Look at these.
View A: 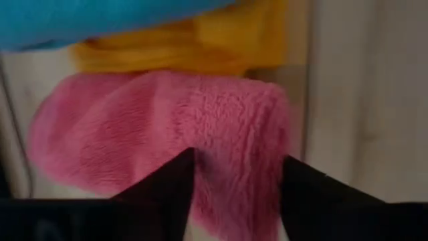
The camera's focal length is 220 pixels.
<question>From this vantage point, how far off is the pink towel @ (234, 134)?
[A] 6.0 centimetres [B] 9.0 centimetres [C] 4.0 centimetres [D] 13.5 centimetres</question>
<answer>[B] 9.0 centimetres</answer>
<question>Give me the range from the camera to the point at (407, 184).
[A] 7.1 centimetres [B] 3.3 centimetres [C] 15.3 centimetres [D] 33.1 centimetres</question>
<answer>[C] 15.3 centimetres</answer>
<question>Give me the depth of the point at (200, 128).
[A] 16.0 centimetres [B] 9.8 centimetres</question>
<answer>[B] 9.8 centimetres</answer>
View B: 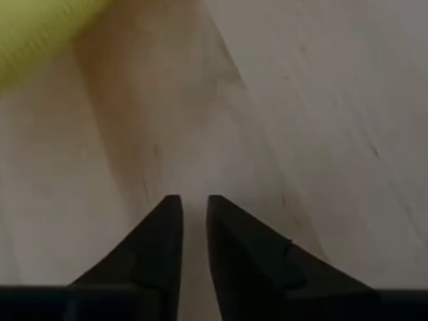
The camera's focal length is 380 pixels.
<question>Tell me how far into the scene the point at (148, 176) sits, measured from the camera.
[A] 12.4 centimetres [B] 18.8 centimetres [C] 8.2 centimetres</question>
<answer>[A] 12.4 centimetres</answer>
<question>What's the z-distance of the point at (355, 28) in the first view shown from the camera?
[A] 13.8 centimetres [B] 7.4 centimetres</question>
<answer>[A] 13.8 centimetres</answer>
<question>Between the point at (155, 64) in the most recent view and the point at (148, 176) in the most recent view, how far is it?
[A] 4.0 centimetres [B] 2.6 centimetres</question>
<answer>[A] 4.0 centimetres</answer>
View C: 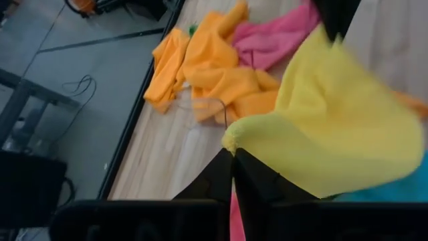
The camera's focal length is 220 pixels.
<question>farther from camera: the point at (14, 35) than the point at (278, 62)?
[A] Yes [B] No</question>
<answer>[A] Yes</answer>
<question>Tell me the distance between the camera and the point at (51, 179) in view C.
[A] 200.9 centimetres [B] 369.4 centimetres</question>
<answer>[A] 200.9 centimetres</answer>
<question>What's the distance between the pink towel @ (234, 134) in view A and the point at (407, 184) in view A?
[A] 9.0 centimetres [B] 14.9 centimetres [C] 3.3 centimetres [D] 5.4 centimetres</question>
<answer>[B] 14.9 centimetres</answer>
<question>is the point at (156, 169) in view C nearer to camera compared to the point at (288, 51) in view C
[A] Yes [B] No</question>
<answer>[B] No</answer>
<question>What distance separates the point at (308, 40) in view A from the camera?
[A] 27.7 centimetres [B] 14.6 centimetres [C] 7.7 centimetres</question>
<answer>[B] 14.6 centimetres</answer>
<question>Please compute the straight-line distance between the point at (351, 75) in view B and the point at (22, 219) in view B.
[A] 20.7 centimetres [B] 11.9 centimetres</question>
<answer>[B] 11.9 centimetres</answer>
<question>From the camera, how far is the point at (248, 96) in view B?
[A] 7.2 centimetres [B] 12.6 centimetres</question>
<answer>[B] 12.6 centimetres</answer>
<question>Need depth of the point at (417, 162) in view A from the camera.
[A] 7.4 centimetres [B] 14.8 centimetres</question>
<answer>[B] 14.8 centimetres</answer>
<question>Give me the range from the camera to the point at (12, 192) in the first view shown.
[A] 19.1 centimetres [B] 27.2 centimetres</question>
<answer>[B] 27.2 centimetres</answer>
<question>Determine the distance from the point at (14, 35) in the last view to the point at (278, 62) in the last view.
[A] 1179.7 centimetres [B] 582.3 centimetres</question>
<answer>[B] 582.3 centimetres</answer>
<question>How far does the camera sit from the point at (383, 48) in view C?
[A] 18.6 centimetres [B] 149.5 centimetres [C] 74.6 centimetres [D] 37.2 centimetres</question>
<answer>[D] 37.2 centimetres</answer>
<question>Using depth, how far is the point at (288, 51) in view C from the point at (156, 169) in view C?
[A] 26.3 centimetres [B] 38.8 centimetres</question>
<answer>[B] 38.8 centimetres</answer>
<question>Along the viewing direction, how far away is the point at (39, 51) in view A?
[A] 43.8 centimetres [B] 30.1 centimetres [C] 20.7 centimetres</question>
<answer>[C] 20.7 centimetres</answer>
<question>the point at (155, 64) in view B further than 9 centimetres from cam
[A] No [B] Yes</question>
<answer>[B] Yes</answer>
